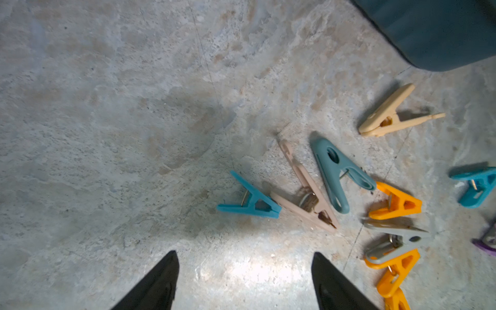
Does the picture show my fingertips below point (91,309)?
No
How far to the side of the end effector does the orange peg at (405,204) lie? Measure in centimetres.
Right: 14.4 cm
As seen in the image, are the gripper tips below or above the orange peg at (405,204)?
Below
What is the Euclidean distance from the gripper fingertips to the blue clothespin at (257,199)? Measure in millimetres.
Around 40 mm
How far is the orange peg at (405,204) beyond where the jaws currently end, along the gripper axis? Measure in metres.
Around 0.058 m
